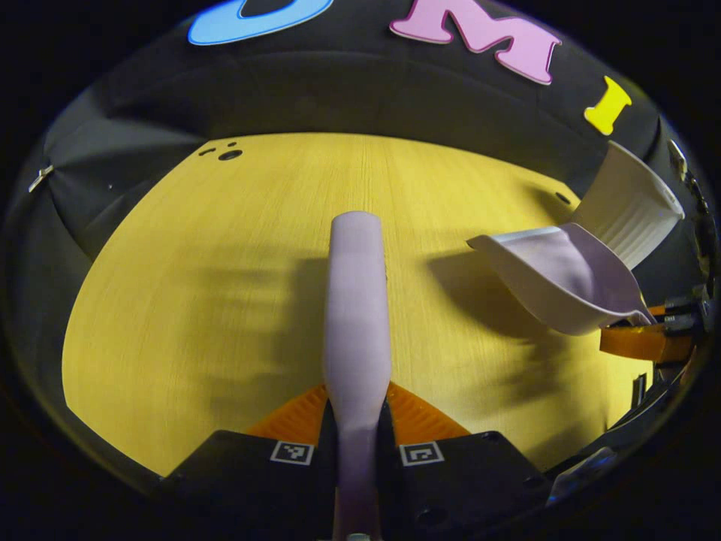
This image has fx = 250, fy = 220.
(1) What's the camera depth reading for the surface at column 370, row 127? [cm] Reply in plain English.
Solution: 43.8cm, roughly.
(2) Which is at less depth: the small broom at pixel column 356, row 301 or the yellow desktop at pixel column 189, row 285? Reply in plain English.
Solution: The small broom, it seems.
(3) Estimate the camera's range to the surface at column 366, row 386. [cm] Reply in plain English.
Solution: The camera is 10.1cm from the surface at column 366, row 386.
